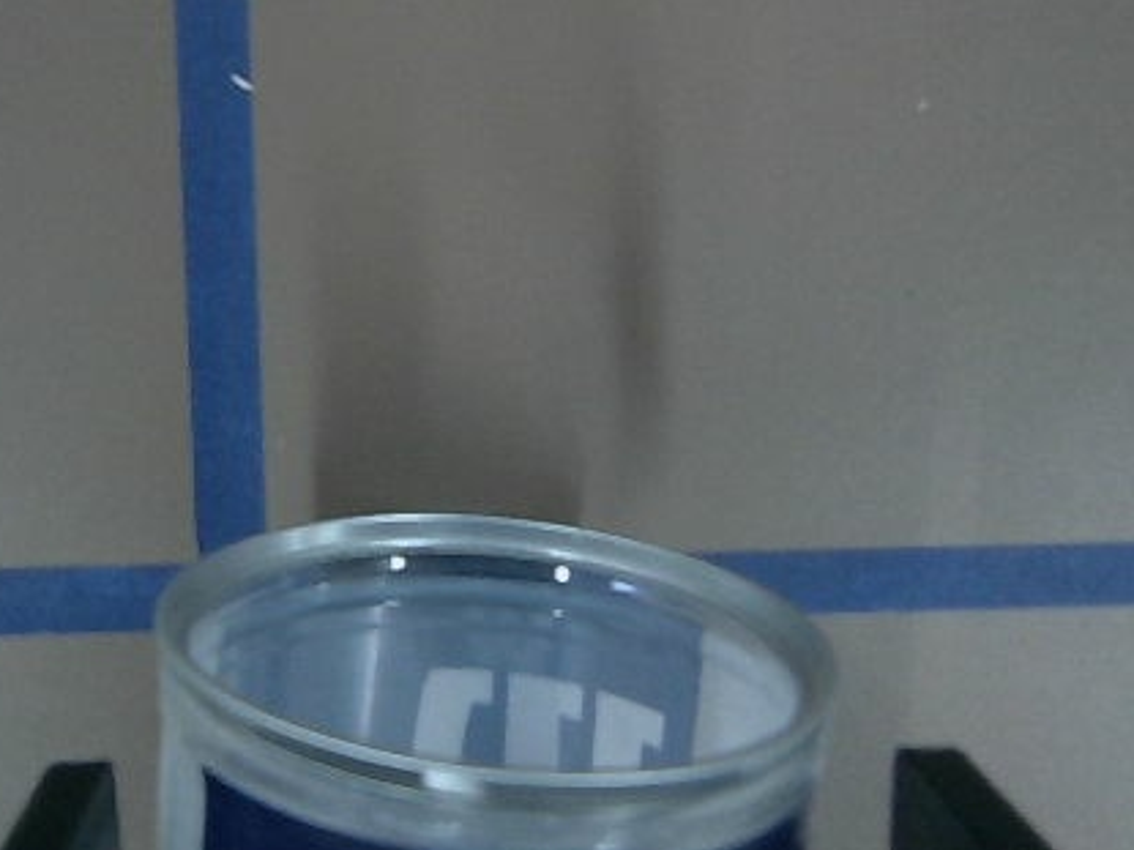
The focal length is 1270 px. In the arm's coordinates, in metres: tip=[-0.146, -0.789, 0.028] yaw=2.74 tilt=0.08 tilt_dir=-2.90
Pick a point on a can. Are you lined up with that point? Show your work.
Can: pixel (501, 662)
Where the gripper would land: (495, 780)
Error right in the picture: about 0.003 m
Error up in the picture: about 0.008 m
Picture right, in the arm's axes = (cos(yaw), sin(yaw)) = (cos(2.74), sin(2.74)) = (-0.920, 0.391)
Picture up, in the arm's axes = (-sin(yaw), cos(yaw)) = (-0.391, -0.920)
Move = error right * picture right + error up * picture up = 0.003 * (-0.920, 0.391) + 0.008 * (-0.391, -0.920) = (-0.006, -0.006) m
Target = tip + move = (-0.146, -0.789) + (-0.006, -0.006) = (-0.152, -0.795) m
Length of the move = sqrt((-0.006)^2 + (-0.006)^2) = 0.008 m
Lined up (within 0.02 m)? 0.008 < 0.02, so yes
